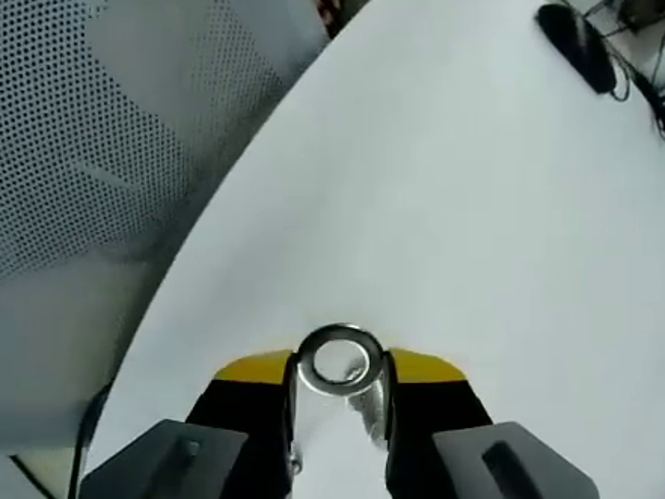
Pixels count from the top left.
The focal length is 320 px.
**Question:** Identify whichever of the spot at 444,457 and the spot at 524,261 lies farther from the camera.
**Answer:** the spot at 524,261

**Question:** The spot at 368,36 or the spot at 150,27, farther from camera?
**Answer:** the spot at 368,36

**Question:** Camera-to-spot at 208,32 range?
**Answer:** 15.2 centimeters

